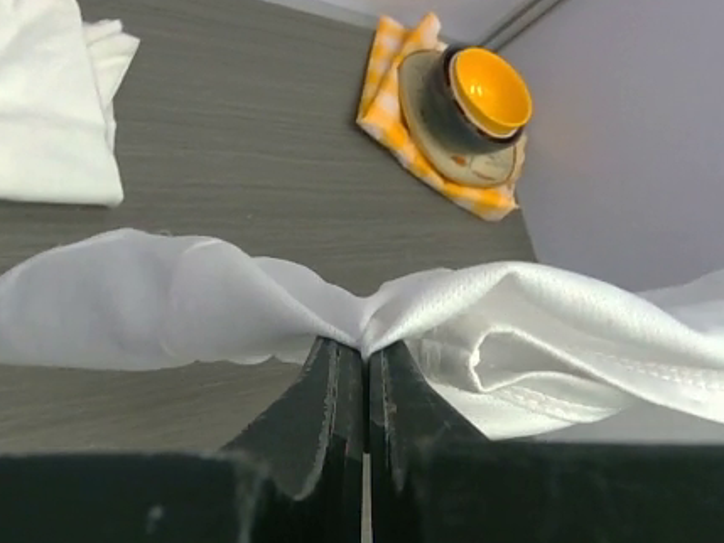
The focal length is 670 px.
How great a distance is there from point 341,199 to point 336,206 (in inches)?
0.48

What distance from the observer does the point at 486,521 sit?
3.2 centimetres

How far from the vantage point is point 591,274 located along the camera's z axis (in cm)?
85.7

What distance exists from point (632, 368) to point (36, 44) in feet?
1.710

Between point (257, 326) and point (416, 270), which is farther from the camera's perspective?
point (416, 270)

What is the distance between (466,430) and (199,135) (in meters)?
0.578

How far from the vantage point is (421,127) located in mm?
771

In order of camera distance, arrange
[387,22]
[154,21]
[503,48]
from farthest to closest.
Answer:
[503,48], [387,22], [154,21]

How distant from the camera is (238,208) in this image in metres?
0.620

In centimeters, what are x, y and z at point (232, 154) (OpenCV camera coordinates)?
(-12.5, -11.3, 63.8)

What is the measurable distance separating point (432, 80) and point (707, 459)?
76.8cm

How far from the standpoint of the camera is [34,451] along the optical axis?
45.4 centimetres

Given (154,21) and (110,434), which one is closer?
(110,434)

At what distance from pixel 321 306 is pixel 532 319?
0.048 m

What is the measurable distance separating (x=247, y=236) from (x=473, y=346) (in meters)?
0.488

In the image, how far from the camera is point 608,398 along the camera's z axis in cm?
16.5

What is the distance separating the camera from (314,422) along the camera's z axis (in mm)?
90

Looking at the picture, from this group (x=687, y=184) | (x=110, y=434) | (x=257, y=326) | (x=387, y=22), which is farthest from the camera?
(x=387, y=22)

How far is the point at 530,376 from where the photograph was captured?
157 mm

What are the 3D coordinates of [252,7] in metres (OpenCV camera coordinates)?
(-0.120, -0.289, 0.721)

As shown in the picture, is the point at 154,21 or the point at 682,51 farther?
the point at 682,51

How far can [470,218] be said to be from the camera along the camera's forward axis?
0.819 metres

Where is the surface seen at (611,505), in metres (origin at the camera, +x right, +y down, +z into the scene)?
(0.012, 0.012, 0.032)
